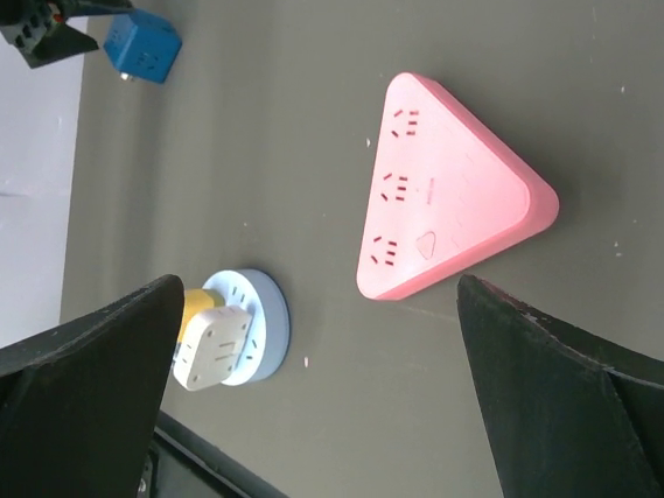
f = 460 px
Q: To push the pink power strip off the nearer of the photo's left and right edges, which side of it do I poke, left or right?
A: Left.
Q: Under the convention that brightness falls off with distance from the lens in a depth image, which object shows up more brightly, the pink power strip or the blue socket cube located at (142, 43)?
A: The pink power strip.
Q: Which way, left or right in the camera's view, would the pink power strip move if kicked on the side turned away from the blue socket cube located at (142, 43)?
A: Left.
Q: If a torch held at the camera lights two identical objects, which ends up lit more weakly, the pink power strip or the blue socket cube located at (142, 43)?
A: The blue socket cube.
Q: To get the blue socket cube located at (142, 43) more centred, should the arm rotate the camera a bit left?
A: Yes.
